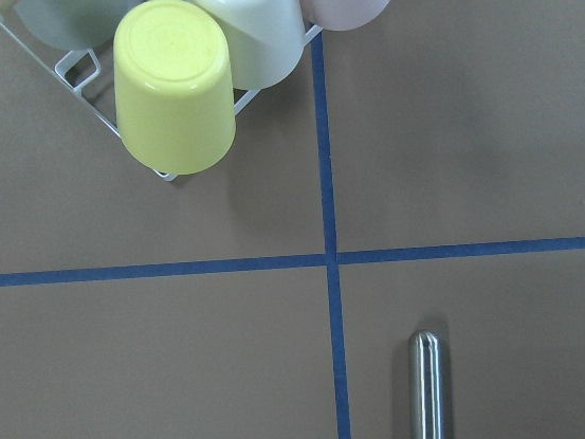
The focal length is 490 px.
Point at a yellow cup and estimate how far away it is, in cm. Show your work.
Position in the image: (170, 48)
Edge pixels: (116, 91), (231, 82)
Size in the image = √((231 - 116)² + (91 - 82)²) = 115 px
Real size ≈ 6.1 cm
Distance = focal length · real size / size in the image = 490 · 6.1 / 115 = 26.0 cm
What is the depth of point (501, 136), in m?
0.40
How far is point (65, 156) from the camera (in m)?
0.40
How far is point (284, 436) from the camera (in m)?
0.38
